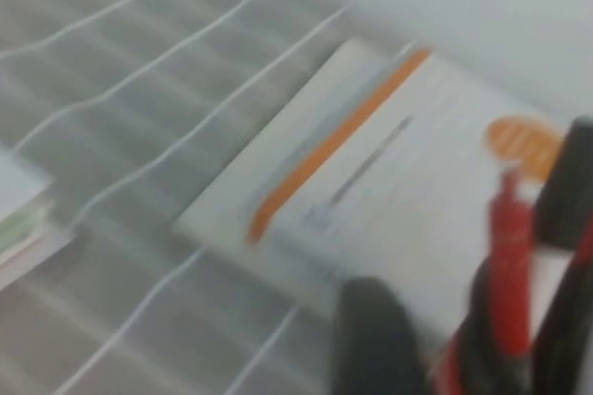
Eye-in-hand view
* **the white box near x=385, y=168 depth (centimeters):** 44.3
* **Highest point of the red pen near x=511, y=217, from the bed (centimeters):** 12.4
